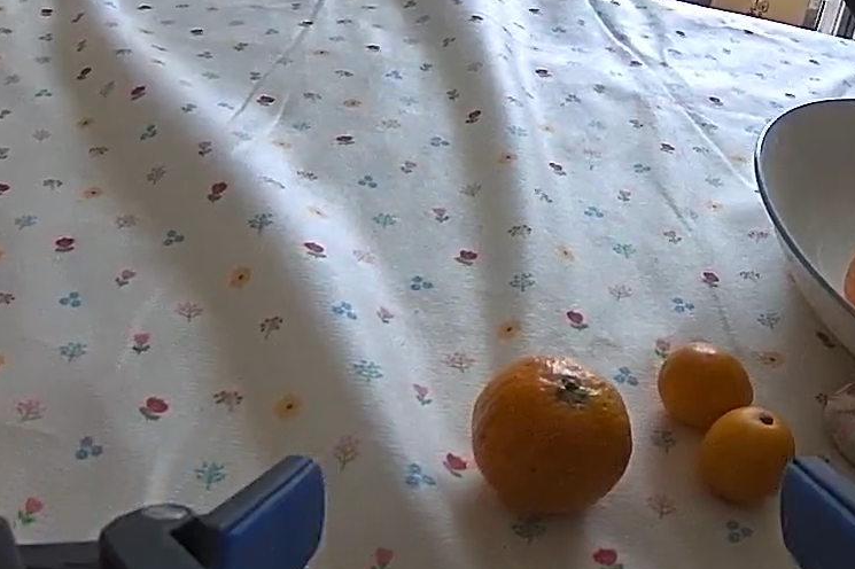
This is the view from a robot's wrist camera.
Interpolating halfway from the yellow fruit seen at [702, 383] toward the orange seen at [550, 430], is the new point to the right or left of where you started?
Left.
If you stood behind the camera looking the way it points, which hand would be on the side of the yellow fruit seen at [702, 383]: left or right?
Right.
